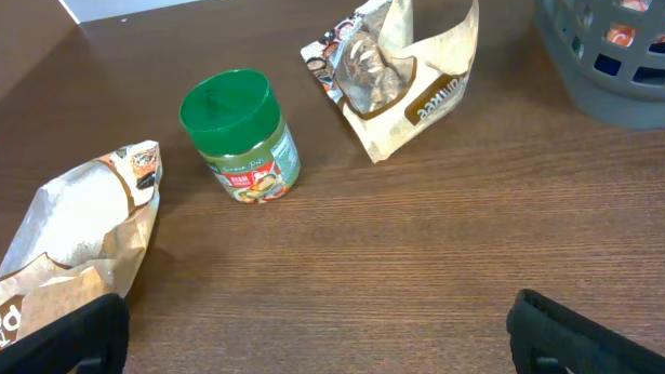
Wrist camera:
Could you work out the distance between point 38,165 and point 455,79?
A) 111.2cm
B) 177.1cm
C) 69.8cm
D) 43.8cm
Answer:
D) 43.8cm
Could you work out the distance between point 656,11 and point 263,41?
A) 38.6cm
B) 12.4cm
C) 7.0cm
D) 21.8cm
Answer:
A) 38.6cm
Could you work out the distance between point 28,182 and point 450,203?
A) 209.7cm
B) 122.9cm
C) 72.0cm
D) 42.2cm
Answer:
D) 42.2cm
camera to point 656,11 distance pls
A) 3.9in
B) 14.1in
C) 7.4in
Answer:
C) 7.4in
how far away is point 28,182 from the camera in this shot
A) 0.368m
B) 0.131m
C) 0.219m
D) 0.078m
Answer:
A) 0.368m
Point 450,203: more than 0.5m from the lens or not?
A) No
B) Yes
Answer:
A) No
